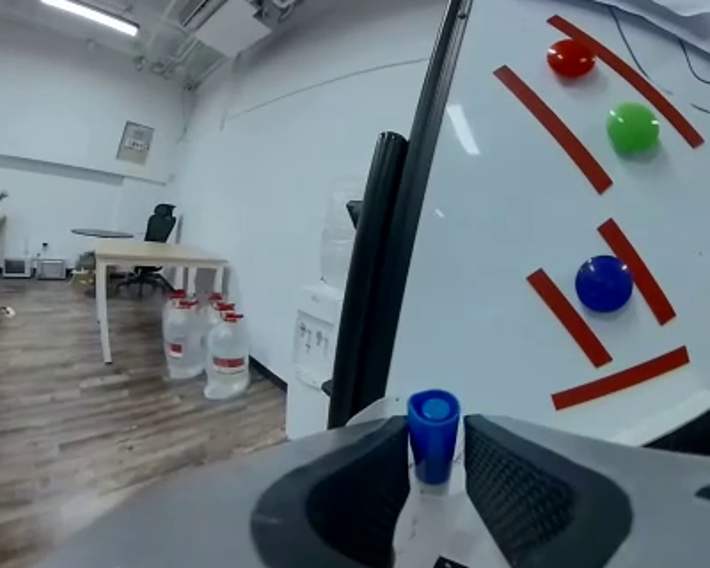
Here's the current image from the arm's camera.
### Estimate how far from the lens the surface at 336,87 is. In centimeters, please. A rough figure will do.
160 centimeters

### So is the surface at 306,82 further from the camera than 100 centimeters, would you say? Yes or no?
yes

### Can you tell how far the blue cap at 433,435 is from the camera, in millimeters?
96 millimeters

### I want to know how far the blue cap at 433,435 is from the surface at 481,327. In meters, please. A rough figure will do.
0.07 meters

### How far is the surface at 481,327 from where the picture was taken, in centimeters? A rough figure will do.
14 centimeters

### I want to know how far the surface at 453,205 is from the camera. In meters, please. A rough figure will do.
0.15 meters

